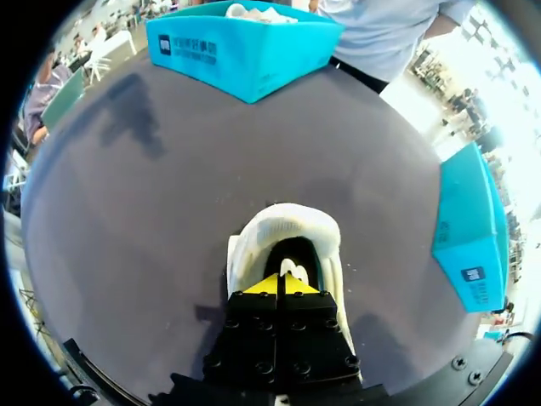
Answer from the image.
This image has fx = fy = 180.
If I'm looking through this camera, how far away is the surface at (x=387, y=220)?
approx. 22.3 cm

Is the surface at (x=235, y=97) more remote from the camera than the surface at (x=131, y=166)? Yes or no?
yes

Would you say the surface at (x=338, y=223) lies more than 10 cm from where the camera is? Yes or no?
yes

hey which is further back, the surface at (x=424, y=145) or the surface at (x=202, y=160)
the surface at (x=424, y=145)

